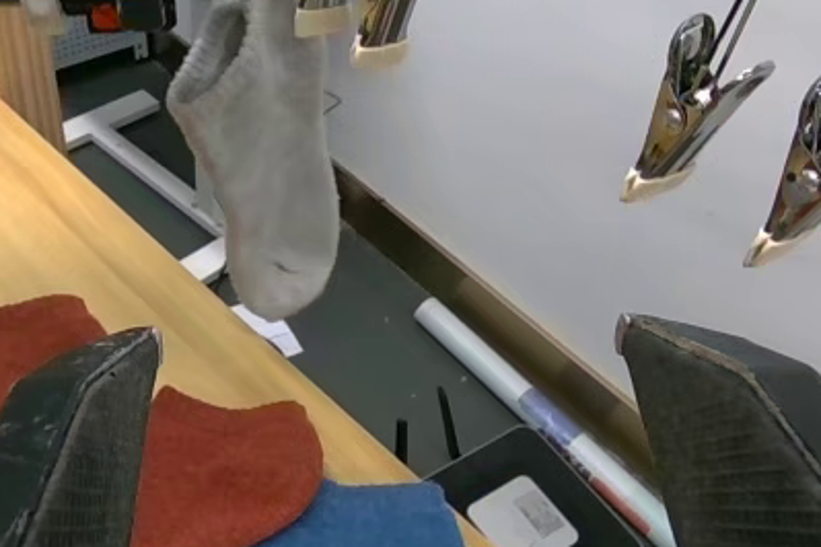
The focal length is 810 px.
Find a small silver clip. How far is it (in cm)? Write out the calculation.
Position in the image: (696, 101)
Edges: (666, 64), (729, 115)
Size in the image = √((729 − 666)² + (115 − 64)²) = 81 px
True size ≈ 2.1 cm
Distance from the camera = focal length × true size / size in the image = 810 × 2.1 / 81 = 21.0 cm
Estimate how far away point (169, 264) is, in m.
0.444
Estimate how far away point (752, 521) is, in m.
0.074
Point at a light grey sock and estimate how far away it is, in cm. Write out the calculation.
Position in the image: (247, 85)
Edges: (197, 157), (326, 146)
Size in the image = √((326 − 197)² + (157 − 146)²) = 129 px
True size ≈ 5.2 cm
Distance from the camera = focal length × true size / size in the image = 810 × 5.2 / 129 = 32.7 cm
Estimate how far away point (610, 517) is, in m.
1.034
